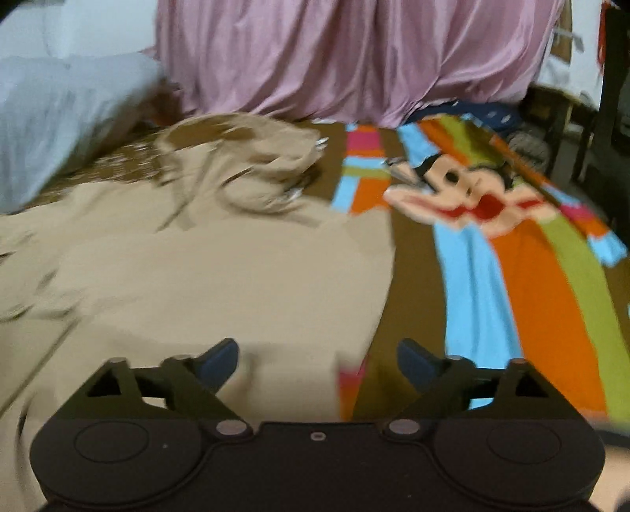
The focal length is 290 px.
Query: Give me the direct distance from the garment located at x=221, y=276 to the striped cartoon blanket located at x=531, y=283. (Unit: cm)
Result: ~33.3 centimeters
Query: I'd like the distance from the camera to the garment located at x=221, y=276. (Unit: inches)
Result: ~11.3 inches
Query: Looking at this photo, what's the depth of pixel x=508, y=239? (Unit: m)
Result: ~0.339 meters
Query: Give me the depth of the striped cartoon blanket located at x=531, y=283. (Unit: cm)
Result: ~26.1 centimeters
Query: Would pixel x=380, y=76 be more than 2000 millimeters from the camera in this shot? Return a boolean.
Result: false
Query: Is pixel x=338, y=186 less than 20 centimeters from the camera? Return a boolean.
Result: false
